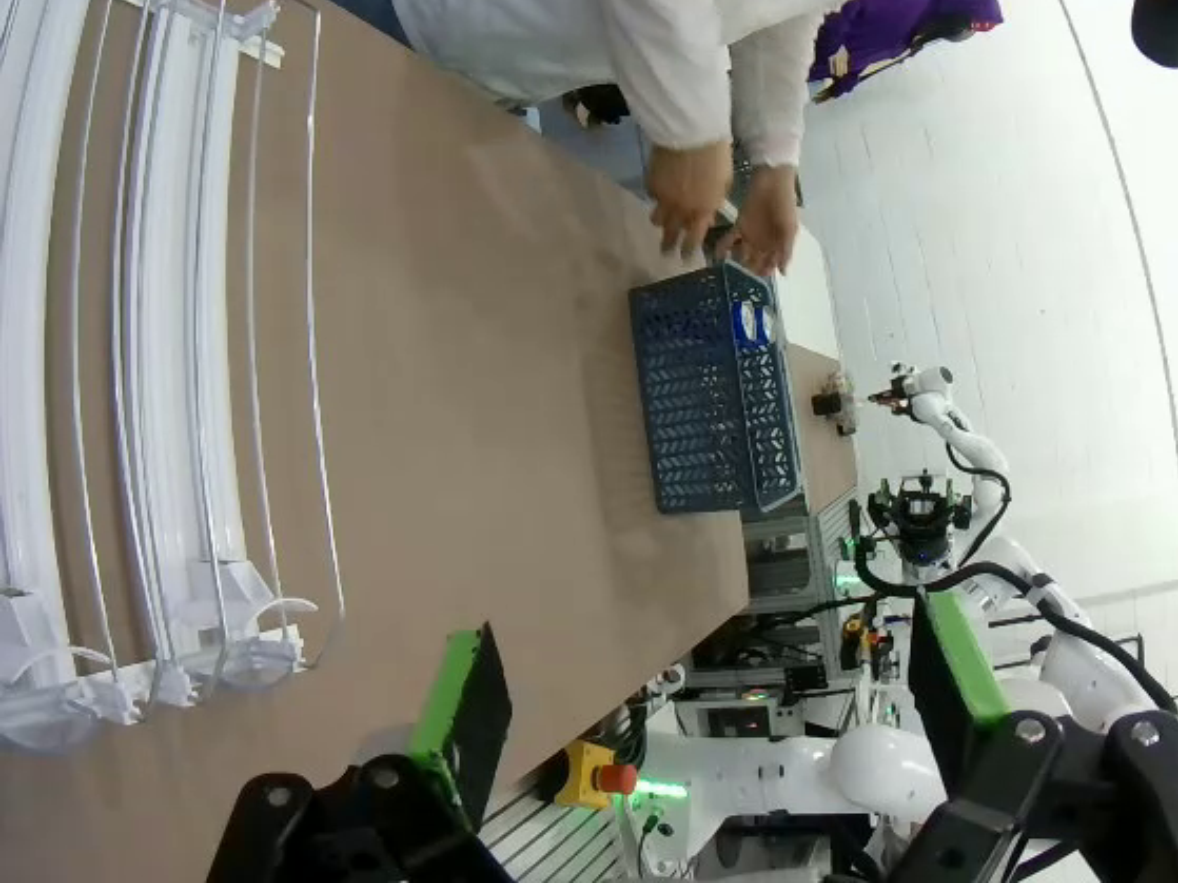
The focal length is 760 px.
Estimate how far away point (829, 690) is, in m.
2.992
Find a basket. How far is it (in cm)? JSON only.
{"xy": [713, 388], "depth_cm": 85.6}
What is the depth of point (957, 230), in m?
4.511
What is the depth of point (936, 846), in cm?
7.9
